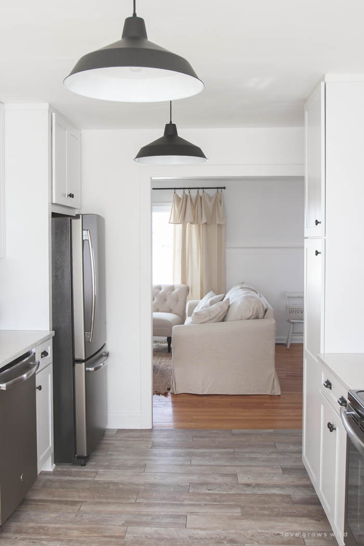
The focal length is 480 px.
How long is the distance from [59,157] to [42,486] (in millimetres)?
2197

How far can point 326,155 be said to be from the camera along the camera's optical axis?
108 inches

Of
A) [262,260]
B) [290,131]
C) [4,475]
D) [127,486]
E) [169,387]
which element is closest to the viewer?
[4,475]

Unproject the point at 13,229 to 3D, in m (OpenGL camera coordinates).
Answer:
(-1.15, 0.30, -3.30)

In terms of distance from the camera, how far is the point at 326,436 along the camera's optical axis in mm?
2541

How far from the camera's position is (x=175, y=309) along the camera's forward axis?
6.89 m

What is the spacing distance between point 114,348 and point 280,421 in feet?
5.10

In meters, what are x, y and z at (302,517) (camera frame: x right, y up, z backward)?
(0.67, -1.35, -2.66)

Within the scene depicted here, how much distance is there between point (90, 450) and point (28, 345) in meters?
1.07

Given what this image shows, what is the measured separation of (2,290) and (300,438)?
250 cm

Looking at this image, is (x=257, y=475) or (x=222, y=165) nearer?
(x=257, y=475)

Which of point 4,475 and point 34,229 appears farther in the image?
point 34,229

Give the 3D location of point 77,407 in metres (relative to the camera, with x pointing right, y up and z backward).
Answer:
(-0.73, -0.94, -3.36)

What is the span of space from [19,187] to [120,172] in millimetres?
967

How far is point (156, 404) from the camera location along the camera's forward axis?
15.1ft

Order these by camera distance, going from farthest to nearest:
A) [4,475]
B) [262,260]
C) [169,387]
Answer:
[262,260], [169,387], [4,475]

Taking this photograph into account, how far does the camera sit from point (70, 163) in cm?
368

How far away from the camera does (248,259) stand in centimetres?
739

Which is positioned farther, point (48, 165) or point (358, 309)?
point (48, 165)

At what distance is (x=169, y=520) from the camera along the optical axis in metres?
2.65

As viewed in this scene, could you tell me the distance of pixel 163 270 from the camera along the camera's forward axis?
764 centimetres

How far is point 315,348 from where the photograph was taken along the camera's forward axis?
2.92 m

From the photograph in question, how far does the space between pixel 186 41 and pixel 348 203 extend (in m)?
1.24
